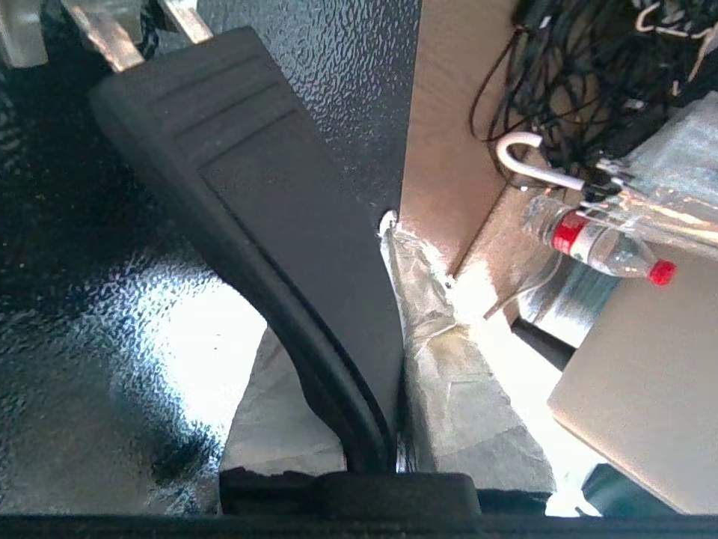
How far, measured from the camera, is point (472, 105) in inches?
24.62

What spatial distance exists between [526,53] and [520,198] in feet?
0.747

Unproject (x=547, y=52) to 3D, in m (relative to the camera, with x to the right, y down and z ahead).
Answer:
(0.240, -0.278, 0.640)

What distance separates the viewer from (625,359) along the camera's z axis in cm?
84.9

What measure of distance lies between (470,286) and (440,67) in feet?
1.216

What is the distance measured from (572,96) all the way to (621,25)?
99mm

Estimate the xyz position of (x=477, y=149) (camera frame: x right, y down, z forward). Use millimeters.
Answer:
(158, -162, 668)

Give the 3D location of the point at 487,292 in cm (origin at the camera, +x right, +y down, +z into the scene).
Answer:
(21.9, 4.0, 85.7)

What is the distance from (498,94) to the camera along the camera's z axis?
2.094 feet

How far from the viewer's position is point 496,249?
2.682ft

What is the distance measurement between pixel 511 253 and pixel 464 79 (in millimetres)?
349

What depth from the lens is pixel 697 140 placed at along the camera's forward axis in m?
0.578

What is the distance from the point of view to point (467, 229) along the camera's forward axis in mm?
747

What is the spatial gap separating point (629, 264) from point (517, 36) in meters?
0.347

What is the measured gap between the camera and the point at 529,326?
998 mm

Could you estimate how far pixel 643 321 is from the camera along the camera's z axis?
84.3 centimetres

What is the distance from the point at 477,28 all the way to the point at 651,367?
60.9 centimetres

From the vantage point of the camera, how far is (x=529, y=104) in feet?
2.202
